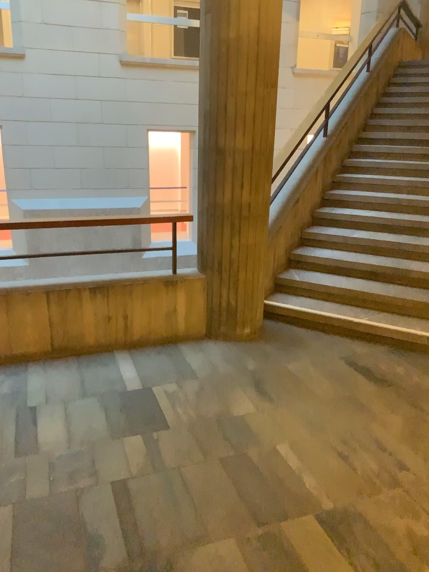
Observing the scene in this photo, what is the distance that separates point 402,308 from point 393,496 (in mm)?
1972

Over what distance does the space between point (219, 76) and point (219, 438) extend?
2.22 m

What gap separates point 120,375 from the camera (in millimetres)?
3057

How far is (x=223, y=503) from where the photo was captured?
2010mm

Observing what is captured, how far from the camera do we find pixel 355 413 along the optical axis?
2.69m

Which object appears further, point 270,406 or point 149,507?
point 270,406

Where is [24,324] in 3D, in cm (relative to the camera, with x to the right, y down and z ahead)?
(-126, 30, 317)

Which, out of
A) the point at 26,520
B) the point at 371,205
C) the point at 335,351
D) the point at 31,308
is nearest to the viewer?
the point at 26,520

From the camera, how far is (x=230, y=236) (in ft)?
11.2

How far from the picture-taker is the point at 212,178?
129 inches

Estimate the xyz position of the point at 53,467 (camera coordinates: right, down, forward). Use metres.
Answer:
(-0.74, 0.86, 2.19)

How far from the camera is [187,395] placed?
2.84 metres

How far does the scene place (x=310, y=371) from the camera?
3164mm

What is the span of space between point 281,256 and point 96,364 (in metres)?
2.03

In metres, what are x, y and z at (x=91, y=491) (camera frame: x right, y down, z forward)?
(-0.53, 0.91, 2.05)

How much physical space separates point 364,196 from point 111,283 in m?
2.94

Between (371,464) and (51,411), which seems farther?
(51,411)

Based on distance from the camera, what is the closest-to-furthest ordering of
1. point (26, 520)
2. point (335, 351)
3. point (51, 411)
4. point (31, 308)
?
point (26, 520)
point (51, 411)
point (31, 308)
point (335, 351)

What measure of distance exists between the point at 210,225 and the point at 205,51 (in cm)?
113

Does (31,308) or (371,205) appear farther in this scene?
(371,205)

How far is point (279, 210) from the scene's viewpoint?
437cm

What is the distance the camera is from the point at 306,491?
209 cm

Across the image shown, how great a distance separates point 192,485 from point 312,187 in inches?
135
